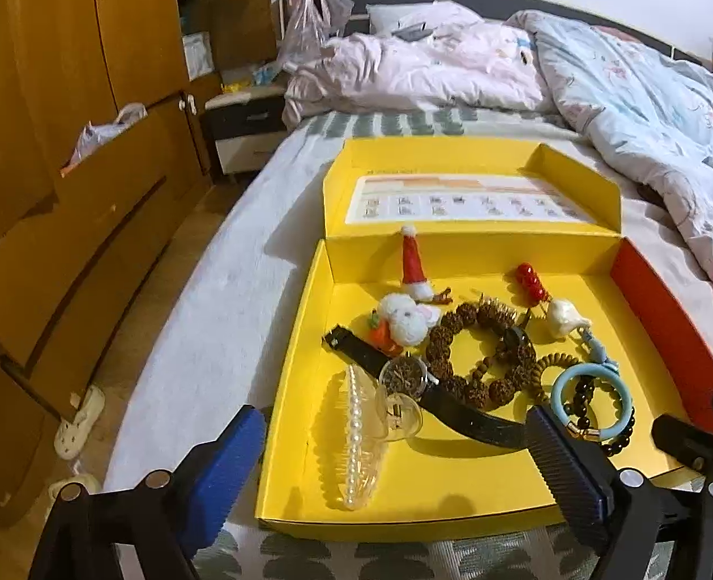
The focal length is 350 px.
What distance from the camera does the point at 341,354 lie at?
0.965ft

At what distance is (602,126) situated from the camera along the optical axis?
565 mm

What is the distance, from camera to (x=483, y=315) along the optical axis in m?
0.281

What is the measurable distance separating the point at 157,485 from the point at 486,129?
30.32 inches

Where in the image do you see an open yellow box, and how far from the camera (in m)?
[297,396], 0.229 m

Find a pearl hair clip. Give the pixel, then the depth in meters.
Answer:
[359, 447], 0.202 meters

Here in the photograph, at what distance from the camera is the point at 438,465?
207mm

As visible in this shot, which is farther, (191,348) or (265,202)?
(265,202)

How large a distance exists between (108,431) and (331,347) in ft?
2.737

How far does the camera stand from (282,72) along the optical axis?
3.661 feet

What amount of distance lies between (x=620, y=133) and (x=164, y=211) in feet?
4.365

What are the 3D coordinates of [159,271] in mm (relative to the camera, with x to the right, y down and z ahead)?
(-725, -76, 1142)

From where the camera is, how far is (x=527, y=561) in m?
0.153

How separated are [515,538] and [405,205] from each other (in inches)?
13.38

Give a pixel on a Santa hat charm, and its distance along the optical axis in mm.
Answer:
(415,266), 315 mm

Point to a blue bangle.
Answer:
[585, 396]

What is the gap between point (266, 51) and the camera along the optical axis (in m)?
1.371

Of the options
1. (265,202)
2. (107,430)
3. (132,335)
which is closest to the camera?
(265,202)

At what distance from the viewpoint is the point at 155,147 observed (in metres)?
0.910

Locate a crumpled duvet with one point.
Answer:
(670, 113)

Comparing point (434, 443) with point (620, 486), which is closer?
point (620, 486)

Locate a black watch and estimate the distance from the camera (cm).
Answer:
(424,392), 23.3 cm

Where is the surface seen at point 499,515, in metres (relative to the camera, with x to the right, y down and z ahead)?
(0.067, 0.108, 0.133)
